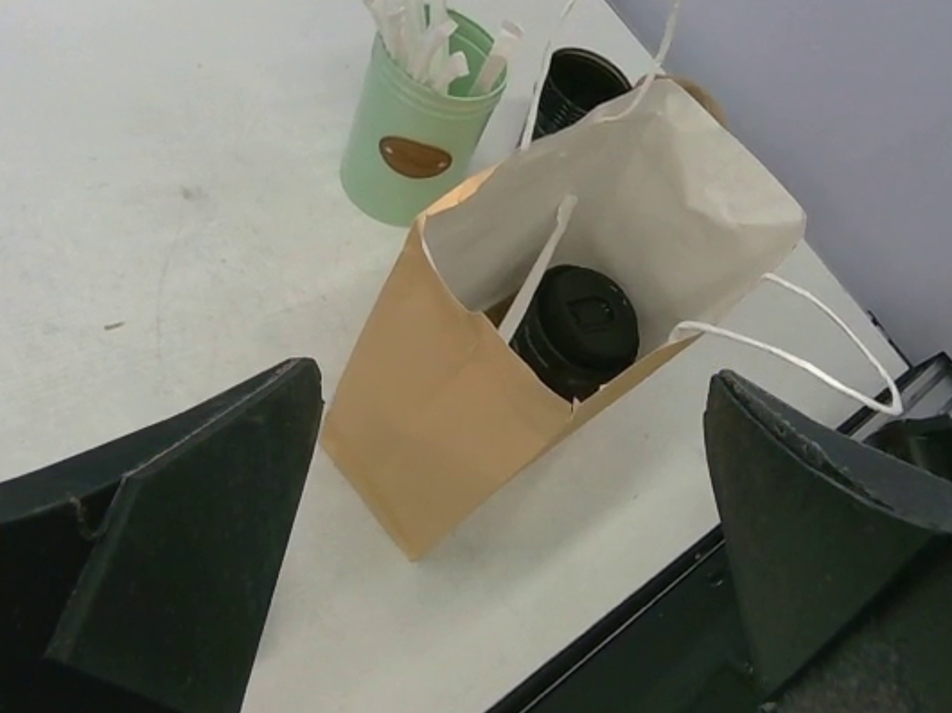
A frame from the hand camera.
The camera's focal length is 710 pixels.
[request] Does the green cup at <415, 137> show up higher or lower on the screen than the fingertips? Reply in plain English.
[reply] In the photo, the green cup at <415, 137> appears higher than the fingertips.
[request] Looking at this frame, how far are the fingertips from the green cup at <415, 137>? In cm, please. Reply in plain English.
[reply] 42.4 centimetres.
